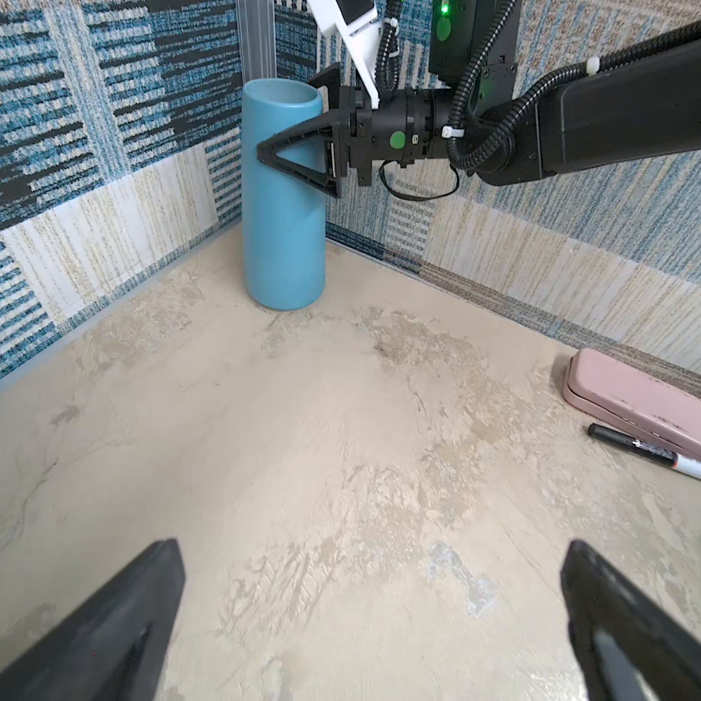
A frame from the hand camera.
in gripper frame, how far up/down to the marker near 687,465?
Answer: Down 19.7 cm
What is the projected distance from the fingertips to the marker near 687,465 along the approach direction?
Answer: About 23.5 cm
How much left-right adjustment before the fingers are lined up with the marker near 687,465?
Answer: Right 32.8 cm
